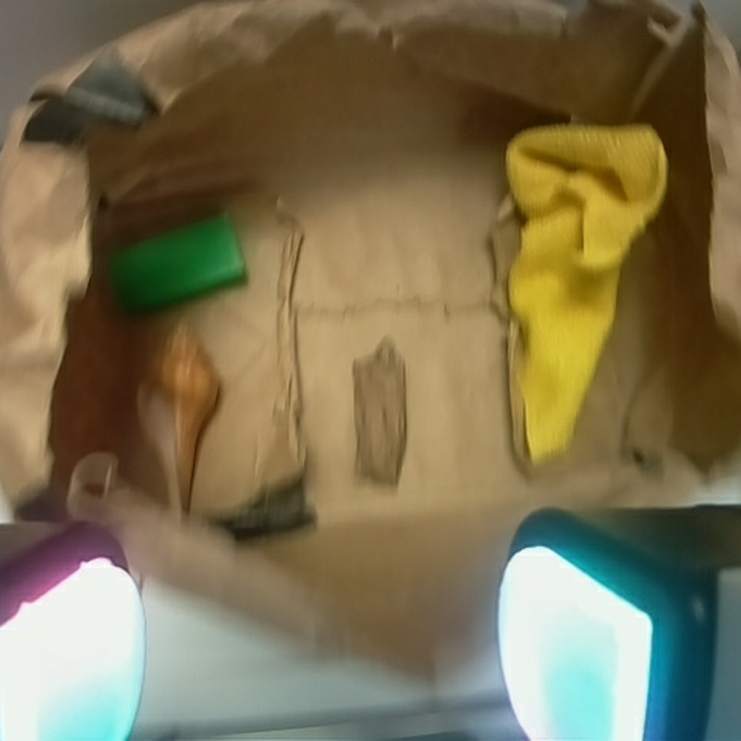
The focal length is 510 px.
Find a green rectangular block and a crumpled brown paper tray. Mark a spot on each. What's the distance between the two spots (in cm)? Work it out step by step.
Green rectangular block: at (179, 263), depth ≈ 24.2 cm
Crumpled brown paper tray: at (3, 309), depth ≈ 14.4 cm
Offset in the image plane ≈ 4.5 cm
Depth offset = 24.2 - 14.4 = 9.8 cm
Straight-line distance = √(offset in the image plane² + depth offset²) = √(4.5² + 9.8²) = 10.8 cm
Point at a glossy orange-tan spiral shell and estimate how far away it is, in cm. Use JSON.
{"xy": [184, 399], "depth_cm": 22.7}
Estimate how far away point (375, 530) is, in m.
0.241
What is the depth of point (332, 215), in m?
0.257
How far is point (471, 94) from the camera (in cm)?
22.0
